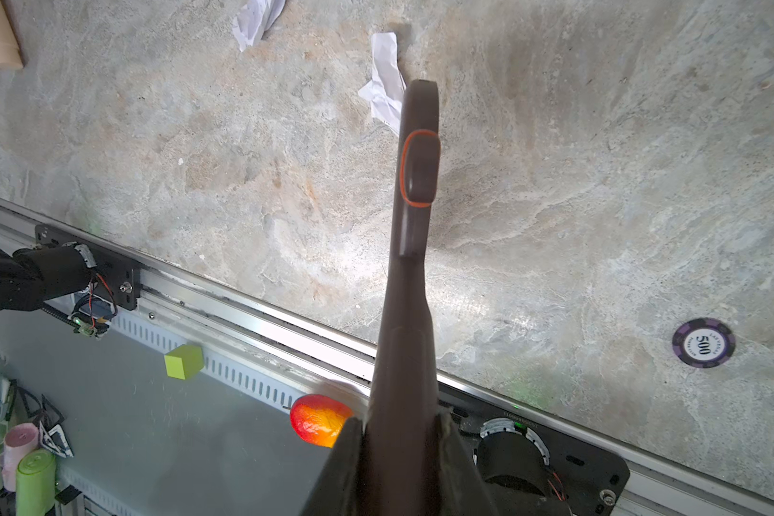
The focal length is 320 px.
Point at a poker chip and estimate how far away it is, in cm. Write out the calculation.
Location: (702, 340)
Opposite edges: (703, 317), (703, 367)
Size in the image = 367 − 317 = 50 px
Actual size ≈ 4.0 cm
Depth = focal length × actual size ÷ size in the image = 320 × 4.0 ÷ 50 = 25.6 cm
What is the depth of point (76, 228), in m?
0.474
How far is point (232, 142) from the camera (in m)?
0.361
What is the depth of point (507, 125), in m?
0.274
